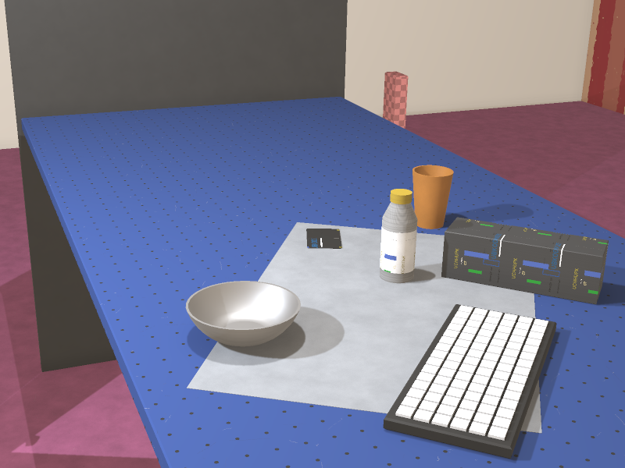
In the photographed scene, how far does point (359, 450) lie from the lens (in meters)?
0.88

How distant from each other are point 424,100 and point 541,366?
4.36 metres

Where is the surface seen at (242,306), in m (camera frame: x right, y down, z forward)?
(-0.090, 0.093, 1.148)

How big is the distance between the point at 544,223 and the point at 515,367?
21.61 inches

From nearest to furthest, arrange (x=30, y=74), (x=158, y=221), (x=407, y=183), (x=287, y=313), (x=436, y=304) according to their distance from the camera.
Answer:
(x=287, y=313)
(x=436, y=304)
(x=158, y=221)
(x=407, y=183)
(x=30, y=74)

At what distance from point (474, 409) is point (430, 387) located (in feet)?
0.20

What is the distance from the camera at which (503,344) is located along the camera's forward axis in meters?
1.06

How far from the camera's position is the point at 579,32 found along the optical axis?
5.54 meters

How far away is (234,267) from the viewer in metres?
1.31

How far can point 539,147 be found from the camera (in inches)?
181.94

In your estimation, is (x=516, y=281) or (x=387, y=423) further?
(x=516, y=281)

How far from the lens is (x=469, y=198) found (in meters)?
1.63

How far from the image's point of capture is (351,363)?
1.04m

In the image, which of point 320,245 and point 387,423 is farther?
point 320,245

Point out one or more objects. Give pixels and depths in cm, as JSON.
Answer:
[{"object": "bottle", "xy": [398, 239], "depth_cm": 123.8}, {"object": "bowl", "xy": [243, 311], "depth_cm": 114.4}]

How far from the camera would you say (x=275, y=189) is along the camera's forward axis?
1657 mm

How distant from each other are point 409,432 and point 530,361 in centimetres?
19.9

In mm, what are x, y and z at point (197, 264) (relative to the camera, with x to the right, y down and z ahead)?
(-169, 44, 1315)
